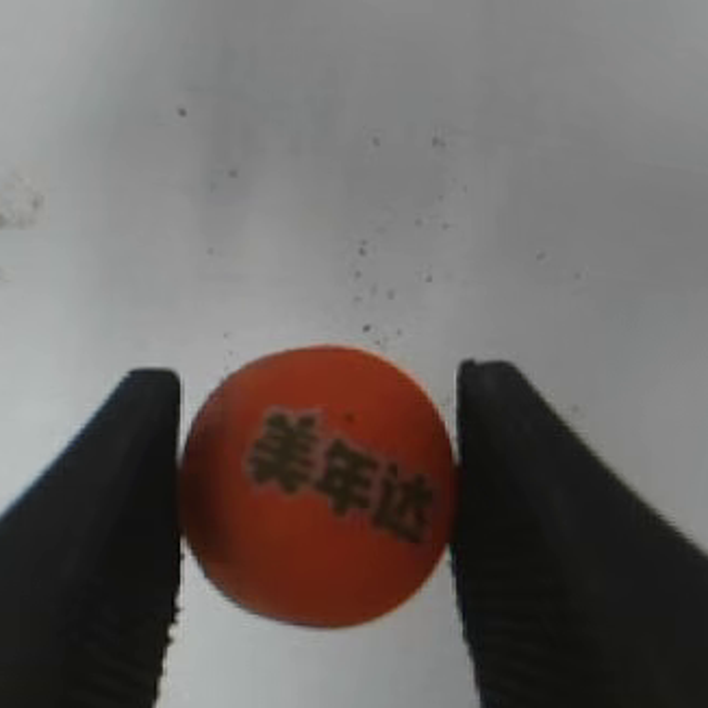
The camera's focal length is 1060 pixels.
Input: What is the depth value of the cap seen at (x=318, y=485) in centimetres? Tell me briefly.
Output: That's 10.4cm.
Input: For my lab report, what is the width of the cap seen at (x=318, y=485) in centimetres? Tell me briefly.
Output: 2.8cm or so.
